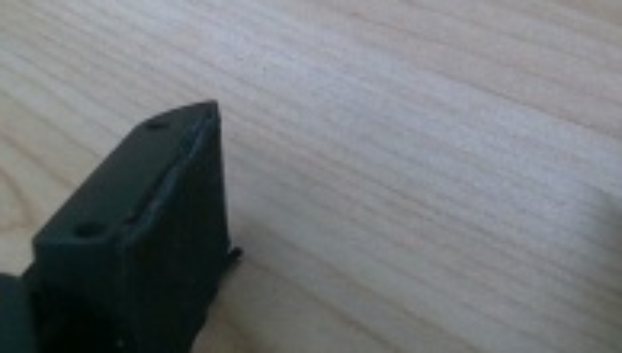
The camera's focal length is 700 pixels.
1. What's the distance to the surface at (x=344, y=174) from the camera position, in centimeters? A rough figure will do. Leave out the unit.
12
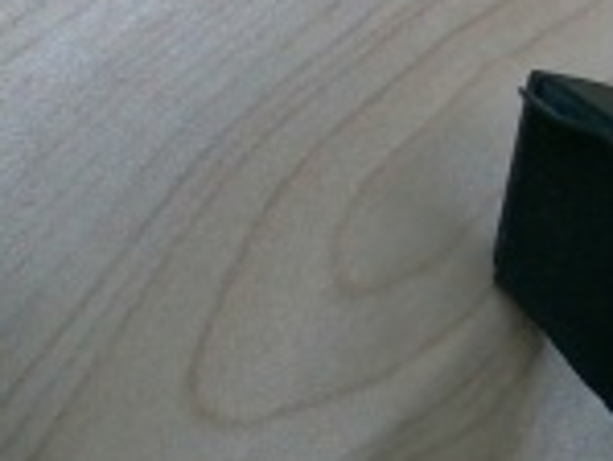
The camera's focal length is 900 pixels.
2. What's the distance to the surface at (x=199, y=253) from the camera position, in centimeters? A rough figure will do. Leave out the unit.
11
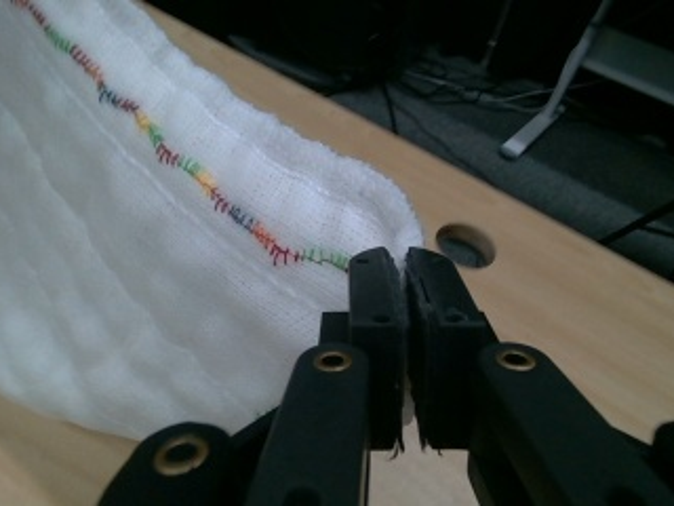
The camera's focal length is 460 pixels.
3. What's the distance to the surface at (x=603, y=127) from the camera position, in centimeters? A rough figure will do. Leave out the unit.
190
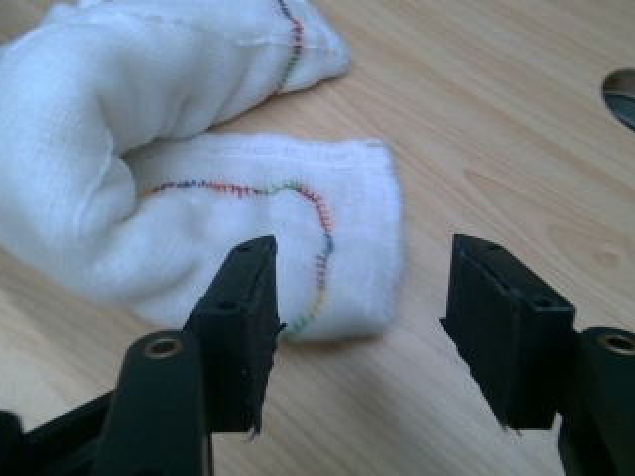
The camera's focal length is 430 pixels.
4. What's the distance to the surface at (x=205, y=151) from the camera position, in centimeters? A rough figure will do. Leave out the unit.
17
